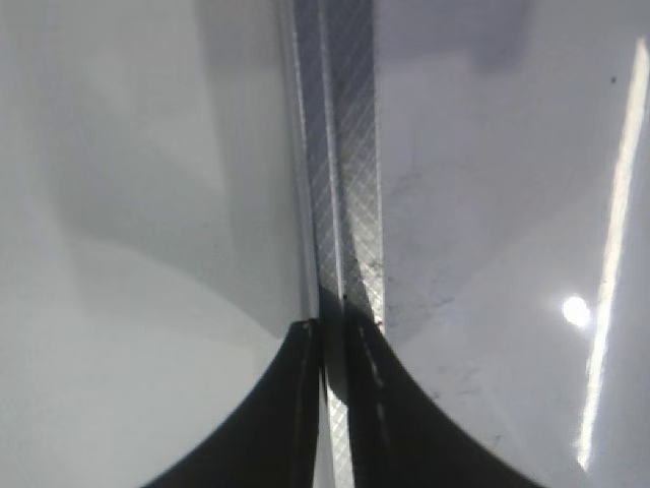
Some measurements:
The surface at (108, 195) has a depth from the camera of 101 mm.
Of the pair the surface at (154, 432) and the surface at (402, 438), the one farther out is the surface at (154, 432).
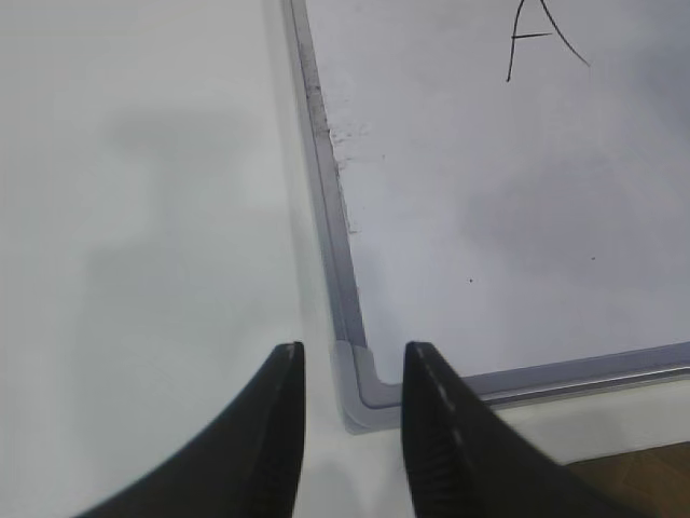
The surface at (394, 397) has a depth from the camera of 280 mm.
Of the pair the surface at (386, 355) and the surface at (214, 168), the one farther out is the surface at (214, 168).
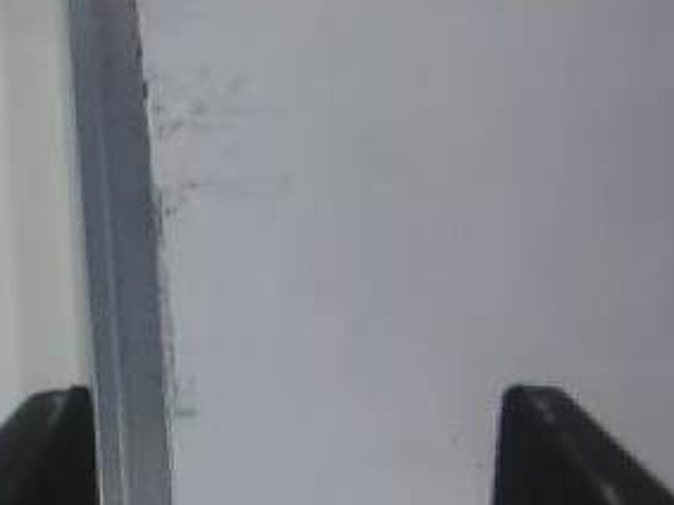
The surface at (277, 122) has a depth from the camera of 286 mm.
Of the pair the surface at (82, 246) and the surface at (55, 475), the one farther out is the surface at (82, 246).
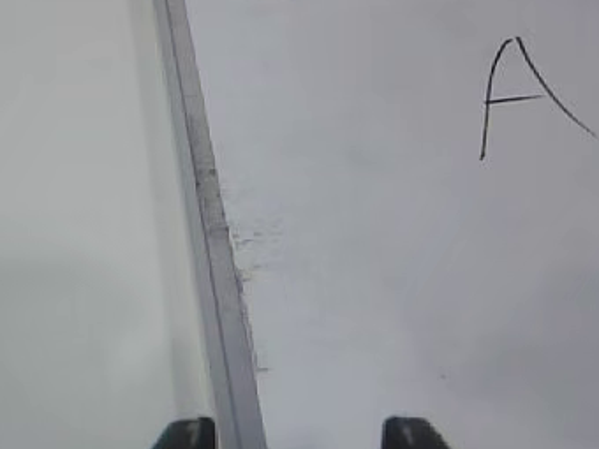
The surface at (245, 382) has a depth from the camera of 349 mm.
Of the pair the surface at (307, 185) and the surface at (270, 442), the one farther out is the surface at (307, 185).
